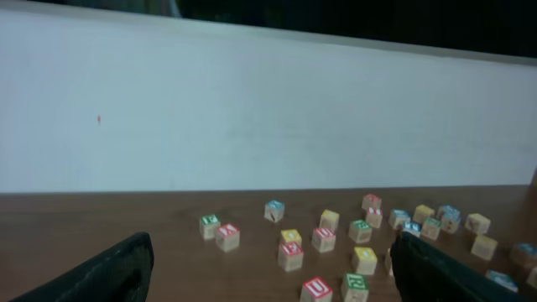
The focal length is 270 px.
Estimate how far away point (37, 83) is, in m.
0.52
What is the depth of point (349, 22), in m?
0.63
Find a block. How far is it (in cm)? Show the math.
Position in the image: (228, 231)
Opposite edges: (227, 224), (227, 251)
Size in the image = 251 - 224 = 27 px
Physical size ≈ 4.4 cm
Distance = focal length × physical size / size in the image = 270 × 4.4 / 27 = 44.0 cm
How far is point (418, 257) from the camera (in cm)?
7.7
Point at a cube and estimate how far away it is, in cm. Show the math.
Position in the image: (320, 286)
Opposite edges: (302, 289), (331, 289)
Size in the image = 331 - 302 = 29 px
Physical size ≈ 3.8 cm
Distance = focal length × physical size / size in the image = 270 × 3.8 / 29 = 35.4 cm
